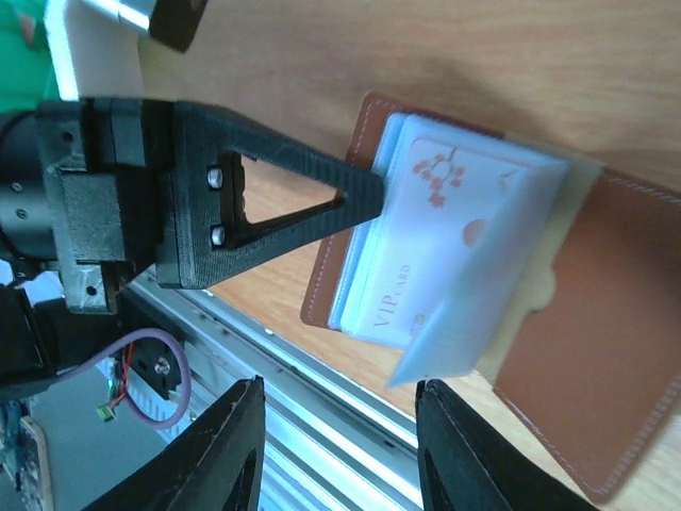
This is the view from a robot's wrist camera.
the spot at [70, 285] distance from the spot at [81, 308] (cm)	0.8
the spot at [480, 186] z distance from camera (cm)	15.4
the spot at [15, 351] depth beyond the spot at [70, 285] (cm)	17.6
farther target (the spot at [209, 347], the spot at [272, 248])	spot at [209, 347]
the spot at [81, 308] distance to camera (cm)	12.9
